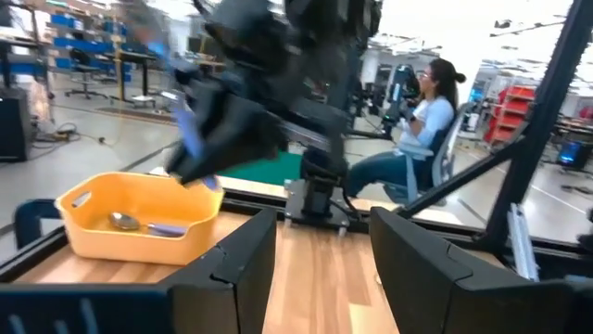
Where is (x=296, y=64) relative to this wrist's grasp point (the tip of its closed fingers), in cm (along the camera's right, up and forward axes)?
(-1.2, 11.0, 15.1)

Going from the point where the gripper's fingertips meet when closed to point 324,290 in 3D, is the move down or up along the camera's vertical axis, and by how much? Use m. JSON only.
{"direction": "down", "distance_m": 0.152}

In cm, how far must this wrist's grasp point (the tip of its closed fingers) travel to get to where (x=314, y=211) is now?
49.2

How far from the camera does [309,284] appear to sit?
16.95 inches

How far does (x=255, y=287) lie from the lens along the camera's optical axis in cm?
7.1

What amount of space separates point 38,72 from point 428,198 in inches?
186.91

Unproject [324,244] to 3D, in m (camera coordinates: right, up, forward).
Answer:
(0.047, -0.133, 0.538)

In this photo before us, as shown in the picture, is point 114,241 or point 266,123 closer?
point 266,123

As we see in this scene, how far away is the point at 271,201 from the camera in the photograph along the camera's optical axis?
641mm

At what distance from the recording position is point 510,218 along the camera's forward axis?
0.562 metres

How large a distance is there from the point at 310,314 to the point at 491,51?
518.1 centimetres

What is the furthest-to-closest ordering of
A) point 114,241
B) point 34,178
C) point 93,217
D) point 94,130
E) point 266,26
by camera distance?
point 94,130, point 34,178, point 93,217, point 114,241, point 266,26

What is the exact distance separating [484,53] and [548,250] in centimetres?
471.4

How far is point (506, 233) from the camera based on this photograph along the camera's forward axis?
57.9cm

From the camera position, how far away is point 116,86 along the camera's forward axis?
5.313 m

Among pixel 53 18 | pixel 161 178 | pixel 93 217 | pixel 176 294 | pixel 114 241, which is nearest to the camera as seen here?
pixel 176 294

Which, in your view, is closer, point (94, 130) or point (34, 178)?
point (34, 178)

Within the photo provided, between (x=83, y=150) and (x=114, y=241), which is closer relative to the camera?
(x=114, y=241)

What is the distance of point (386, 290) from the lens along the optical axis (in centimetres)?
9.0

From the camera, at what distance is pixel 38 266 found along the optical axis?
379mm

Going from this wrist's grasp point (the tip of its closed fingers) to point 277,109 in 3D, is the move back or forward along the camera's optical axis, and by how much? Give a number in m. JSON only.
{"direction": "forward", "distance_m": 0.123}

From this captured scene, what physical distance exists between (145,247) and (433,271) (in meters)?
0.419

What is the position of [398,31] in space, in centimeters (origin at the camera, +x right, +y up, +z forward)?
(144.3, 199.4, 429.4)

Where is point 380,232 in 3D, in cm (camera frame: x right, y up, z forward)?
(2.6, -2.0, 9.4)

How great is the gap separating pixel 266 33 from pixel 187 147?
0.335ft

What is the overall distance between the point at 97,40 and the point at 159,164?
3.369 metres

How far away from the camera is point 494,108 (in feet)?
14.844
